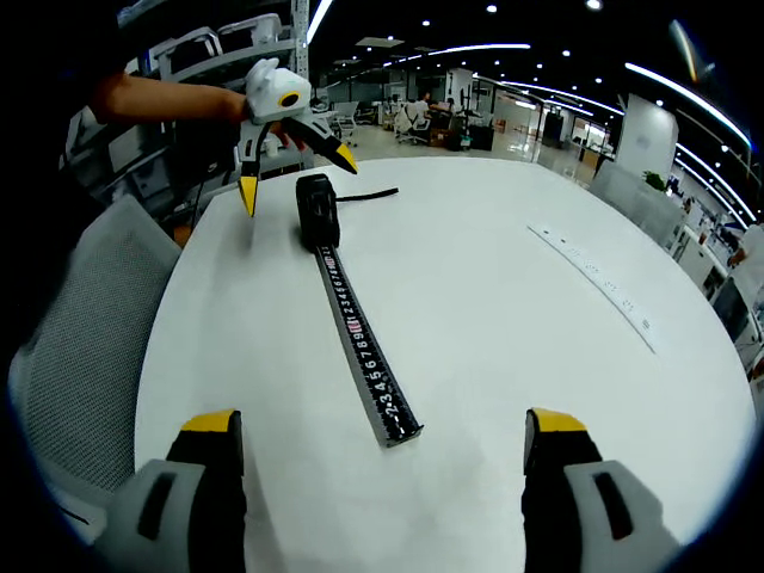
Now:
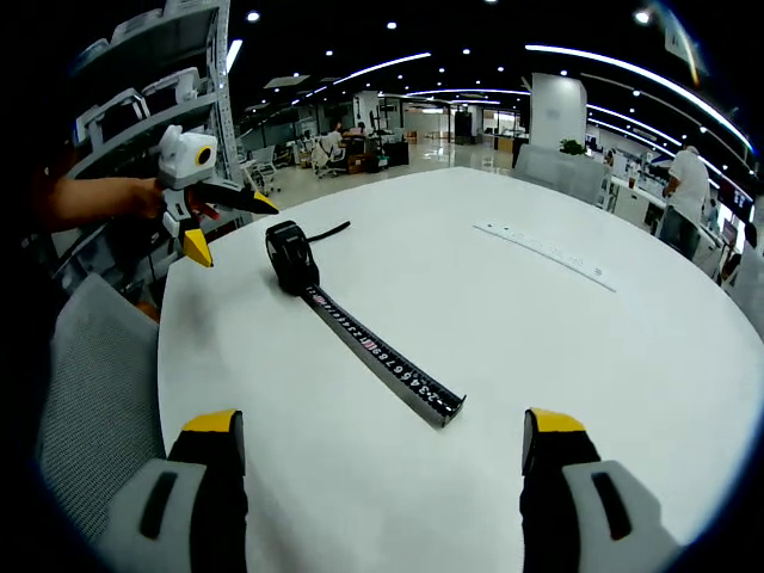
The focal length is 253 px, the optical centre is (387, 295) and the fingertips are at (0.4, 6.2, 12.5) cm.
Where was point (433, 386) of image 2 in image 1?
[397, 398]
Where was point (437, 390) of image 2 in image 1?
[399, 405]
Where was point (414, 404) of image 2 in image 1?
[370, 411]
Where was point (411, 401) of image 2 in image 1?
[368, 407]
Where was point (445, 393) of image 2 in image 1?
[406, 411]
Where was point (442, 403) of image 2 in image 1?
[398, 421]
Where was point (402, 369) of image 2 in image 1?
[375, 366]
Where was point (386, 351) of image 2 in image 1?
[367, 339]
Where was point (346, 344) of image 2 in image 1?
[334, 319]
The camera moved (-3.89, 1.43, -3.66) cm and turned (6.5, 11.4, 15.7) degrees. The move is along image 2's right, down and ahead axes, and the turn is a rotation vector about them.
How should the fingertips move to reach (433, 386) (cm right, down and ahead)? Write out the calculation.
Same point in image 1: (397, 398)
Lens distortion: small
With the camera's turn undone = (397, 398) rotated by (-6.5, -11.4, -15.7) degrees = (379, 433)
Disparity in x = 379 - 433 = -54 px
Pixels from centre = 379 - 387 = -8 px
Depth = (focal length * move right - pixels from centre * move ahead) / disparity = (253 * (-3.89) - (-8) * (-3.66)) / (-54) = (-984.17 - 29.28) / (-54) = -1013.45 / (-54) = 18.8 cm
Right of the camera ~ 3.7 cm
Down from the camera ~ 7.1 cm
From the fingertips = (right, down, depth) - fingertips = (3.7, 7.1, 18.8) - (0.4, 6.2, 12.5) = (3.3, 0.9, 6.3) cm
Between the fingers? no
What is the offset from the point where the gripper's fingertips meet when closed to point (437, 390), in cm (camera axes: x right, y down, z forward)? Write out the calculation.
Same point in image 1: (399, 405)
Lens distortion: small
With the camera's turn undone = (399, 405) rotated by (-6.5, -11.4, -15.7) degrees = (383, 440)
Disparity in x = 383 - 437 = -54 px
Pixels from centre = 383 - 387 = -4 px
Depth = (focal length * move right - pixels from centre * move ahead) / disparity = (253 * (-3.89) - (-4) * (-3.66)) / (-54) = (-984.17 - 14.64) / (-54) = -998.81 / (-54) = 18.5 cm
Right of the camera ~ 3.9 cm
Down from the camera ~ 7.5 cm
From the fingertips = (right, down, depth) - fingertips = (3.9, 7.5, 18.5) - (0.4, 6.2, 12.5) = (3.5, 1.3, 6.0) cm
Between the fingers? no
